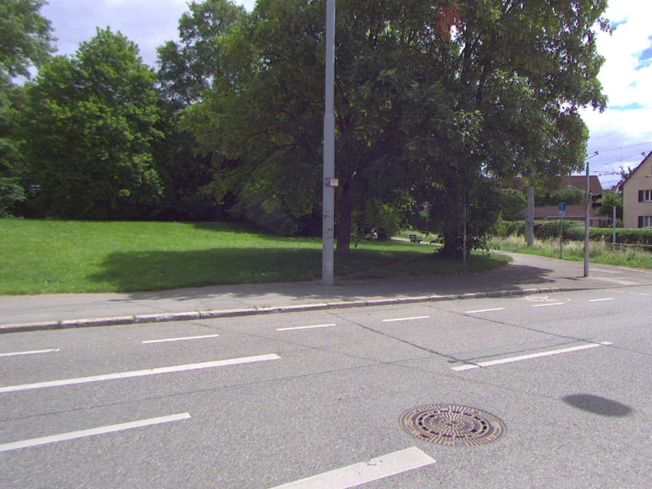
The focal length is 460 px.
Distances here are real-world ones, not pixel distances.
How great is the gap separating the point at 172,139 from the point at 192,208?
7392 millimetres

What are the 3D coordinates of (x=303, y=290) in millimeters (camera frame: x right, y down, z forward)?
(-491, 1016, 10789)

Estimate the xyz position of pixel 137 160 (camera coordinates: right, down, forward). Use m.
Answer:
(-13.87, -6.01, 35.43)

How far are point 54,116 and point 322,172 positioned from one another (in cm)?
2934

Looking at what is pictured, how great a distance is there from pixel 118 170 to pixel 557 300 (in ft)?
105

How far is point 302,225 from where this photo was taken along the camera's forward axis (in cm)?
3956

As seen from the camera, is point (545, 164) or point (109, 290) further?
point (545, 164)

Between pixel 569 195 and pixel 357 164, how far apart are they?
233ft

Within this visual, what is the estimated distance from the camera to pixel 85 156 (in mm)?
33529

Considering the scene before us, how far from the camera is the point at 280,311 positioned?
348 inches

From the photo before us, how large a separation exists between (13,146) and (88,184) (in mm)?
9712

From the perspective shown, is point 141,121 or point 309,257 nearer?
point 309,257

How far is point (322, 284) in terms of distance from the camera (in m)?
11.7

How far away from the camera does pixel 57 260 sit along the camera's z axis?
14.4m

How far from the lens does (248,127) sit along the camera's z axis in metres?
17.7

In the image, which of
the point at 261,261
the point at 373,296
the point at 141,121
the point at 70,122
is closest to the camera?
the point at 373,296

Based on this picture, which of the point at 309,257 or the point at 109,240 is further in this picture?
the point at 109,240

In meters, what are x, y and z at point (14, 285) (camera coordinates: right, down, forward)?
(-6.50, 0.83, 10.29)

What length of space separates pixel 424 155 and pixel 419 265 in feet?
12.7

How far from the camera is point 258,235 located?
2941 centimetres

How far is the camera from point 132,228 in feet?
94.7

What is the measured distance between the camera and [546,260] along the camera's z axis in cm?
2070

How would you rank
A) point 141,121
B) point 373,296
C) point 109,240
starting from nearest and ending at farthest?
point 373,296 → point 109,240 → point 141,121
